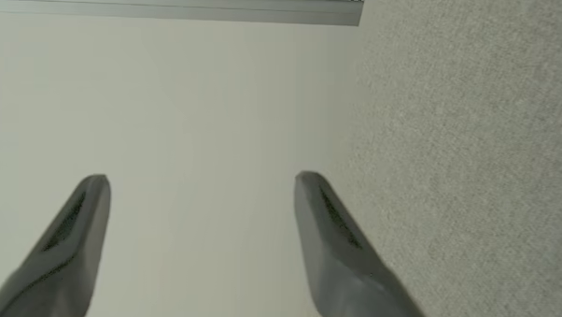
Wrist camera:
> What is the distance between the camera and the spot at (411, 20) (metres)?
0.293 metres.
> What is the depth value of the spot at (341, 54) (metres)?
0.716 metres.
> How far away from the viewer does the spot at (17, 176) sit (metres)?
0.763 metres.
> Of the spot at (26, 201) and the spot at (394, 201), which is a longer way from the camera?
The spot at (26, 201).
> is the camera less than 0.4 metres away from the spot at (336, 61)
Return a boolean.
False
